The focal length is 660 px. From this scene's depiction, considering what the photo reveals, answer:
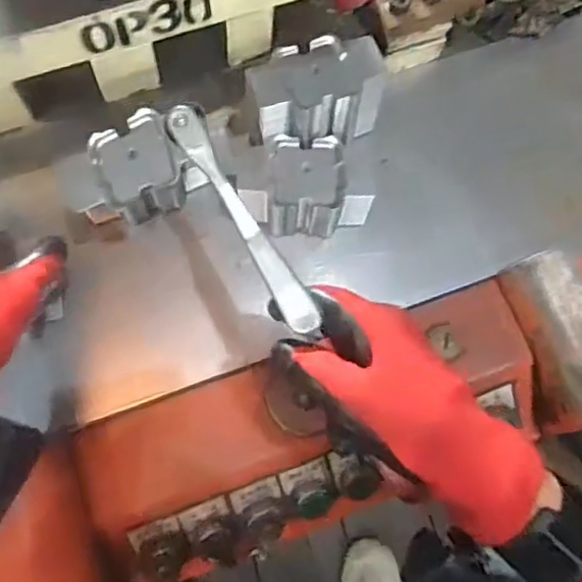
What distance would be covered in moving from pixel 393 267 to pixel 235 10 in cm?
25.0

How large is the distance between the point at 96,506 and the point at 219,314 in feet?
0.54

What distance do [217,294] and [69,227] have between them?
0.452 feet

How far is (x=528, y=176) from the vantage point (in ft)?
1.80

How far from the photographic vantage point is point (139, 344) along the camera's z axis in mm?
522

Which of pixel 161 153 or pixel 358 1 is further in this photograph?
pixel 358 1

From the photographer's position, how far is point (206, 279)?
0.54 m

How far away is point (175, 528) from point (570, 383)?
0.31 metres

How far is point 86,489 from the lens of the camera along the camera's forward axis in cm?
48.5

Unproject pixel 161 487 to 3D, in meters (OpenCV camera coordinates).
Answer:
(-0.098, 0.143, 0.504)

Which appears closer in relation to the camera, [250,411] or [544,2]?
[250,411]

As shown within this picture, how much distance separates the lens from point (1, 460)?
1.239 feet

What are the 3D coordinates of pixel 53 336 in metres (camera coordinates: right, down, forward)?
(-0.188, 0.034, 0.514)

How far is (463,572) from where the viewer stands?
359mm

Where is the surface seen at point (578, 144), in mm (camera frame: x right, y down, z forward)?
(239, -126, 563)

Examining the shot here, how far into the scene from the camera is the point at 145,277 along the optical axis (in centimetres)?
53.8

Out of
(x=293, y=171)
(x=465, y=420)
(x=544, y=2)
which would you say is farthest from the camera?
(x=544, y=2)

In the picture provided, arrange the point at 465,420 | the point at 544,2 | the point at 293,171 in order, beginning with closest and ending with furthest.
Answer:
the point at 465,420
the point at 293,171
the point at 544,2

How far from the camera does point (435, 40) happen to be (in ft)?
1.85

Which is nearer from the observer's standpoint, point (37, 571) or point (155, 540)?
point (37, 571)

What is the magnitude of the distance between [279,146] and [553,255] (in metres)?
0.23

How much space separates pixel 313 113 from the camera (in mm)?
484

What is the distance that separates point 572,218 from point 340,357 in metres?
0.29
